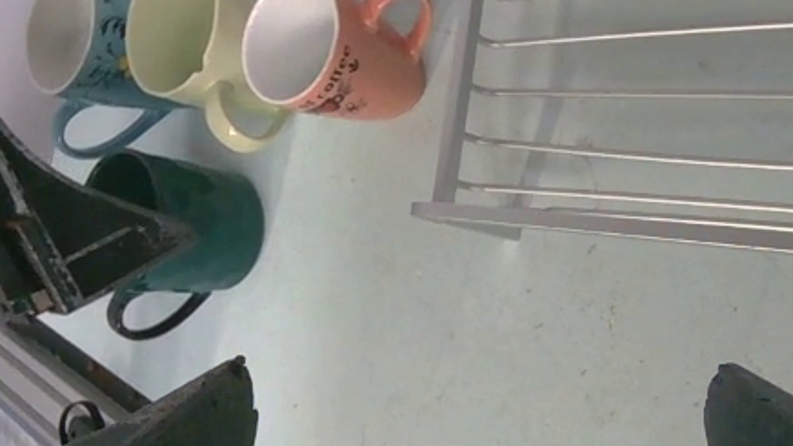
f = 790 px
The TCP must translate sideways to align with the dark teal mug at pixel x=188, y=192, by 7.2 in to the left.
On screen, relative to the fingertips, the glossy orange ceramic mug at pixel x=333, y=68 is higher.
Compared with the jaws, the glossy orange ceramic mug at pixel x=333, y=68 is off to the left.
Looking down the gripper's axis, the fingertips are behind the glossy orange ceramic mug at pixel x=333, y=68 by 9.8 in.
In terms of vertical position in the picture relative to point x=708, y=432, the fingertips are further up.
